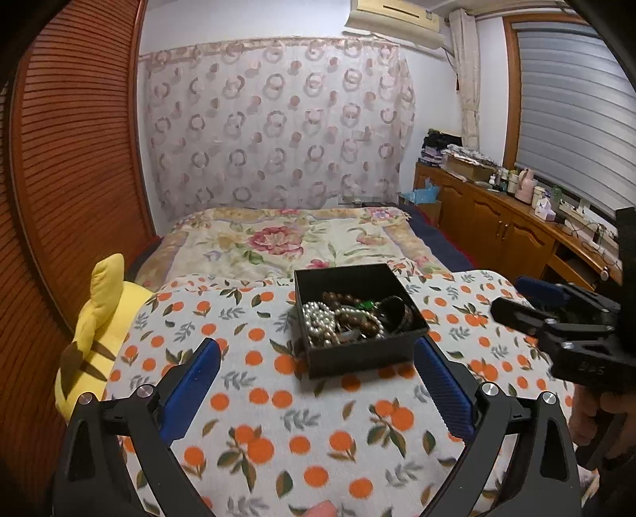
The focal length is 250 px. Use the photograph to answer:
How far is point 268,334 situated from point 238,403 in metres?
0.101

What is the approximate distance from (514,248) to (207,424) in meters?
1.634

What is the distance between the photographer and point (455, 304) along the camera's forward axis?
34.8 cm

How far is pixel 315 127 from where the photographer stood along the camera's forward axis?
1764 millimetres

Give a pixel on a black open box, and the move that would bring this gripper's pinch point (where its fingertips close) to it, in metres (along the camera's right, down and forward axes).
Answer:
[366,352], offset (0.048, 0.046, 0.100)

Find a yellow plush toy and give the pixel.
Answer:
(99, 318)

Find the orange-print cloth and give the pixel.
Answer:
(278,418)

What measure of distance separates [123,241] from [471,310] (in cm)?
117.7

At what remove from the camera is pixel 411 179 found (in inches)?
84.78

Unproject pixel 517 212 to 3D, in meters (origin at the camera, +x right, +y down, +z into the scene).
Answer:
(1.197, -0.349, 1.076)

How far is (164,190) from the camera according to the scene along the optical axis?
177.0 cm

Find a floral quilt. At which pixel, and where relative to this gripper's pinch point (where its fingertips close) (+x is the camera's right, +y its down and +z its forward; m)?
[286,239], offset (-0.145, -0.182, 1.001)

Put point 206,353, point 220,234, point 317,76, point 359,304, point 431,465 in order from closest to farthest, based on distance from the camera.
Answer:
point 206,353
point 431,465
point 359,304
point 220,234
point 317,76

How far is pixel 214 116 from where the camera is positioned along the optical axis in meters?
1.546

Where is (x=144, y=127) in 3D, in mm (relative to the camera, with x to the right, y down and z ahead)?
(-1467, -1216, 1408)

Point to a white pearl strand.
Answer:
(316,322)

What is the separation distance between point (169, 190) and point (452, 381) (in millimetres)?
2304

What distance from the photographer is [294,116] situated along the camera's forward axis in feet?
5.547

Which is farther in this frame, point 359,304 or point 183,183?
point 183,183

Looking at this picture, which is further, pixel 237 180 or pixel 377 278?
pixel 237 180

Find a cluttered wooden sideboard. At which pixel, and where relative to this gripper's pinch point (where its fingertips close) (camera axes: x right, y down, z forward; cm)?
(517,223), offset (119.8, -32.0, 95.6)

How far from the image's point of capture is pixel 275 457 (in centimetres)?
17.0

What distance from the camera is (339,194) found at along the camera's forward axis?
2.129 meters
